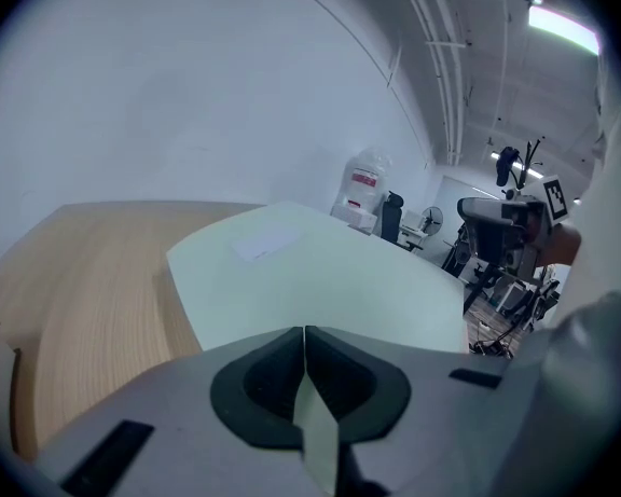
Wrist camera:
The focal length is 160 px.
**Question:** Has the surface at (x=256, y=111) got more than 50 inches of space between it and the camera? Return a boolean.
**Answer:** false

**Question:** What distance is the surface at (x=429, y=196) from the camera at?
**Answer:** roughly 147.0 inches

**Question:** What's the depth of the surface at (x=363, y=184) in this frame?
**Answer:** roughly 46.2 inches

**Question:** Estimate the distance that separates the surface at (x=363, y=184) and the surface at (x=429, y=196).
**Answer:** roughly 153.0 inches

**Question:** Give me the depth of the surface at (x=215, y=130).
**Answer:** roughly 21.0 inches

